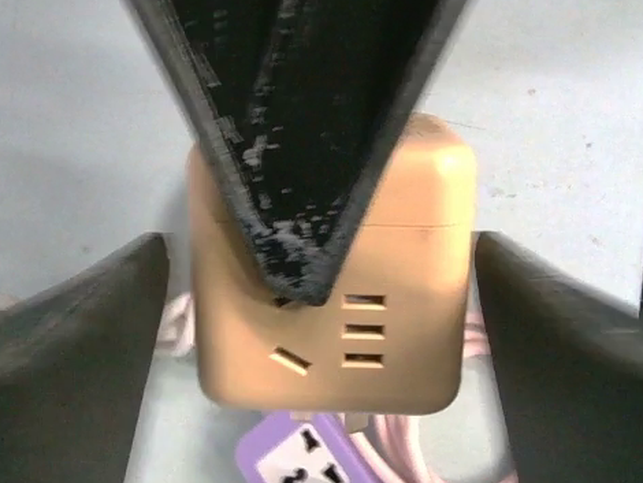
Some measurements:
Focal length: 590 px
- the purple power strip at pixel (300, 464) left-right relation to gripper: Left.
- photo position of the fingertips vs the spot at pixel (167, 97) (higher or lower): Lower.
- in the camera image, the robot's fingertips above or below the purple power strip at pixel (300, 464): Above.
